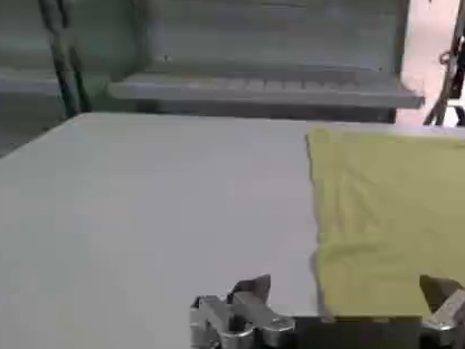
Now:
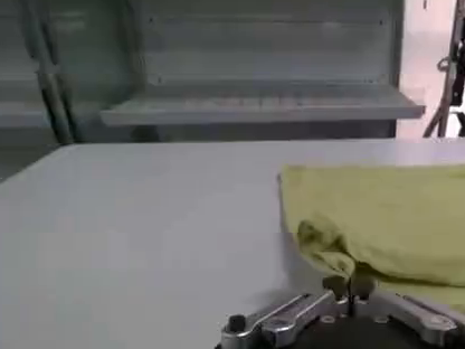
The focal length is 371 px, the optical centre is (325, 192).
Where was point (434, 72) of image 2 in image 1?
[435, 65]
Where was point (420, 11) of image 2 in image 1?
[425, 5]
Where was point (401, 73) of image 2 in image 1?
[404, 64]
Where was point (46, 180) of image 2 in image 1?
[70, 142]
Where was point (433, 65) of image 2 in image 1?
[434, 58]
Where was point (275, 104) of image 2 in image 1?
[280, 87]
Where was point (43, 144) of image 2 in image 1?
[48, 115]
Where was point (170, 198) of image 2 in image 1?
[187, 164]
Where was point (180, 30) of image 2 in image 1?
[189, 9]
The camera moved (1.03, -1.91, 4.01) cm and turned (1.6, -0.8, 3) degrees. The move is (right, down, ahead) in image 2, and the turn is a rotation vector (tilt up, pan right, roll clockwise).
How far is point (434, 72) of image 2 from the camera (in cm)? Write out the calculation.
Same point in image 1: (435, 65)
Lens distortion: small
Corrected for the turn = (435, 65) rotated by (-1.6, 0.8, -3) degrees = (433, 70)
Parallax in y = 70 - 72 = -2 px, too small to triangulate
Estimated depth: about 142.5 cm
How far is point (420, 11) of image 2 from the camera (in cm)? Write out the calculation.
Same point in image 1: (425, 5)
Lens distortion: small
Corrected for the turn = (425, 5) rotated by (-1.6, 0.8, -3) degrees = (420, 12)
Parallax in y = 12 - 11 = 1 px, too small to triangulate
Estimated depth: about 133.2 cm
